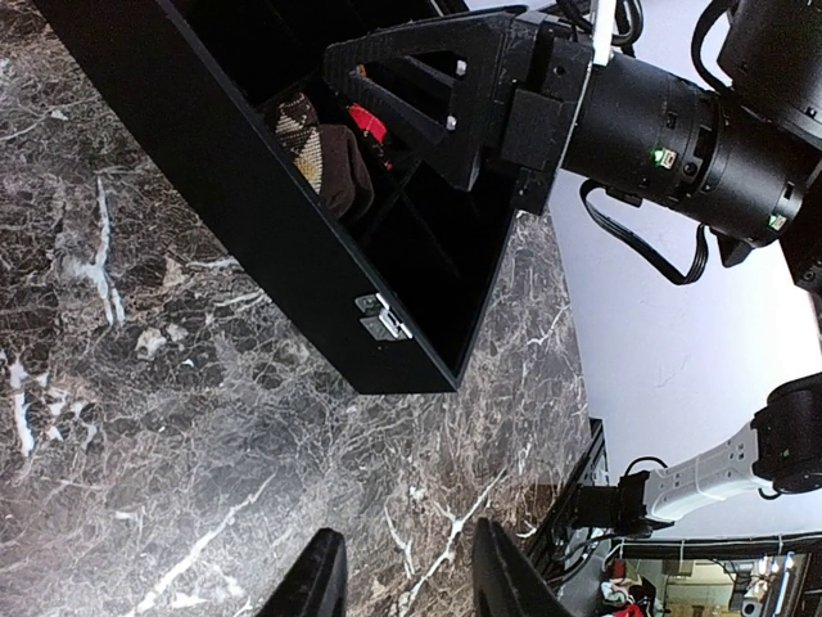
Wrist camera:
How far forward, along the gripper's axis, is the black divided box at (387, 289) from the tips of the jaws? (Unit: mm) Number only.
130

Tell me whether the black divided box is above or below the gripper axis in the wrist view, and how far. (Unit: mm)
up by 12

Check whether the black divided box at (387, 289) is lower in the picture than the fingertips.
no

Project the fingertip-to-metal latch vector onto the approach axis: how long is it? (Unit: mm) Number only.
121

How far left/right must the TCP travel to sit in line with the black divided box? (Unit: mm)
left by 9

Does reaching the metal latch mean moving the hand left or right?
left

